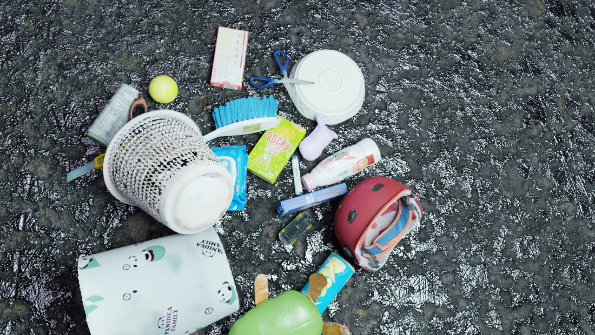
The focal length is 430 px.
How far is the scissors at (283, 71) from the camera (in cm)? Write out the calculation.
Opposite edges: (249, 82), (314, 82)
Actual size across the line of sight ≈ 16.2 cm
Apparent size = 314 − 249 = 65 px
Depth = focal length × actual size / apparent size = 430 × 16.2 / 65 = 107.2 cm
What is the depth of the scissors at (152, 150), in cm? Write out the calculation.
Opposite edges: (104, 157), (202, 157)
Actual size across the line of sight ≈ 22.7 cm
Apparent size = 202 − 104 = 98 px
Depth = focal length × actual size / apparent size = 430 × 22.7 / 98 = 99.6 cm
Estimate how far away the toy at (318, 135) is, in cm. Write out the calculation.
Opposite edges: (327, 126), (300, 154)
Actual size across the line of sight ≈ 9.3 cm
Apparent size = √((327 − 300)² + (154 − 126)²) = 39 px
Depth = focal length × actual size / apparent size = 430 × 9.3 / 39 = 102.5 cm
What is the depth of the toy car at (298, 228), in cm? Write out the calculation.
Opposite edges: (282, 242), (310, 215)
Actual size across the line of sight ≈ 9.2 cm
Apparent size = √((310 − 282)² + (242 − 215)²) = 39 px
Depth = focal length × actual size / apparent size = 430 × 9.2 / 39 = 101.4 cm
